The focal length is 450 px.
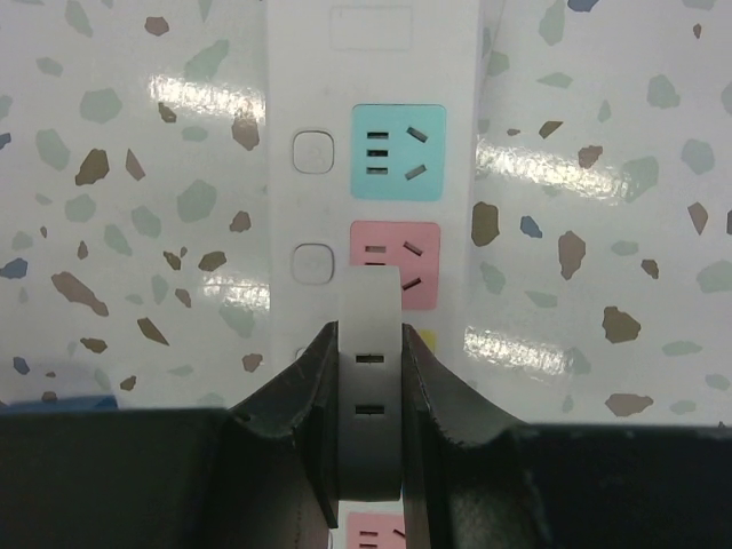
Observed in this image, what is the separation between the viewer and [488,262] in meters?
0.200

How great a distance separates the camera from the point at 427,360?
109 millimetres

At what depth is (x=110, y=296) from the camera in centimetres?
21.4

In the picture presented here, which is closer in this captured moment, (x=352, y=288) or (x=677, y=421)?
(x=352, y=288)

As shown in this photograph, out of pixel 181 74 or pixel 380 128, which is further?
pixel 181 74

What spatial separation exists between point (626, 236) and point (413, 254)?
98 mm

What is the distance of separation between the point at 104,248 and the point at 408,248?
0.145 m

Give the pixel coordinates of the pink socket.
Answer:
(395, 262)

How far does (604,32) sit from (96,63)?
0.702ft

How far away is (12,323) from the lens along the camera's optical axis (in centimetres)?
22.0

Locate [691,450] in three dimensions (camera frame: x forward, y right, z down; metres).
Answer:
(0.033, 0.023, 0.012)

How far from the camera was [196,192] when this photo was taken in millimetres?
202

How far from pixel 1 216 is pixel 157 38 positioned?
0.112 meters

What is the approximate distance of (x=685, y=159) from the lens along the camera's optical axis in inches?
7.34

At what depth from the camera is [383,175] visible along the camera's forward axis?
165mm

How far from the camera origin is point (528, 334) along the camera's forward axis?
205 millimetres

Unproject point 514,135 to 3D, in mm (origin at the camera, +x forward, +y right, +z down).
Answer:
(189, 59, -61)

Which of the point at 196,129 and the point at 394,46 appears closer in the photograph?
the point at 394,46
